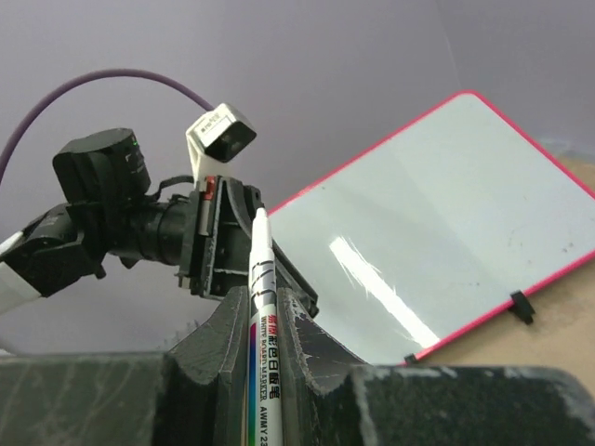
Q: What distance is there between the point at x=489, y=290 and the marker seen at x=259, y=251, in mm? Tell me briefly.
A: The straight-line distance between the point at x=489, y=290 and the marker seen at x=259, y=251 is 449 mm.
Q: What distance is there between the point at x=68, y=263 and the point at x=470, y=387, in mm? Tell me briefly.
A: The straight-line distance between the point at x=68, y=263 and the point at x=470, y=387 is 386 mm.
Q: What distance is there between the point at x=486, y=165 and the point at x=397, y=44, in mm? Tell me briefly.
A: The straight-line distance between the point at x=486, y=165 and the point at x=397, y=44 is 333 mm.
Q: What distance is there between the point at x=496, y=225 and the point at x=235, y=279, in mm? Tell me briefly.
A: The straight-line distance between the point at x=496, y=225 and the point at x=235, y=279 is 388 mm.
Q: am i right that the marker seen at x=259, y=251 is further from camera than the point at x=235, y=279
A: nope
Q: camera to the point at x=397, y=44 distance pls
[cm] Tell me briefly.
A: From where the picture was taken, the point at x=397, y=44 is about 78.0 cm away.
